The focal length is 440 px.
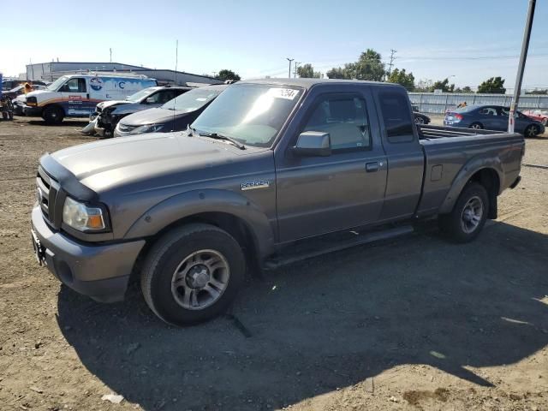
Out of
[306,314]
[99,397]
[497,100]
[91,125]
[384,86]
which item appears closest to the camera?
[99,397]

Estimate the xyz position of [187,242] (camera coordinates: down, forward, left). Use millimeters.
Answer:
(275, 3234, 643)

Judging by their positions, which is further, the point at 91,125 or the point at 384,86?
the point at 91,125

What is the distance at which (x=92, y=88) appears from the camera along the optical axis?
20.2 meters

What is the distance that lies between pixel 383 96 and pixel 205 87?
23.7 ft

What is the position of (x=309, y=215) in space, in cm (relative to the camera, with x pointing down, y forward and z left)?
(9, 398, -32)

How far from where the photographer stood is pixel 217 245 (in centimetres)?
339

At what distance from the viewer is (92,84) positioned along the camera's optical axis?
794 inches

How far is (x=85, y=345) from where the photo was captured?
3217 millimetres

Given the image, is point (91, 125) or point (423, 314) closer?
point (423, 314)

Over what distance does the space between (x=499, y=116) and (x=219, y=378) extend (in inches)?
800

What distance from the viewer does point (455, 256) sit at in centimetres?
527

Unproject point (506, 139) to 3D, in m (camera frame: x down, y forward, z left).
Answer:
(-0.89, 5.84, -3.10)

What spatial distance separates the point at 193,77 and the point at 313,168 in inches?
1845

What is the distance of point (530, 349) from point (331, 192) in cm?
204

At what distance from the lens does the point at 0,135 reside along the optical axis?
14.7 meters

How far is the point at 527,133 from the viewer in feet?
72.8

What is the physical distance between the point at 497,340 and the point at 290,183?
2.12 meters

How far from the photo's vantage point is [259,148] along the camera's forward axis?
3734 mm

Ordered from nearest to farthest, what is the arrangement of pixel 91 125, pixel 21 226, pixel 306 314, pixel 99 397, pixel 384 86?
pixel 99 397
pixel 306 314
pixel 384 86
pixel 21 226
pixel 91 125

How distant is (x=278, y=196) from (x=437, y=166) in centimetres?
224

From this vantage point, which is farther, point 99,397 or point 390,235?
point 390,235

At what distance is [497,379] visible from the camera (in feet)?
10.0
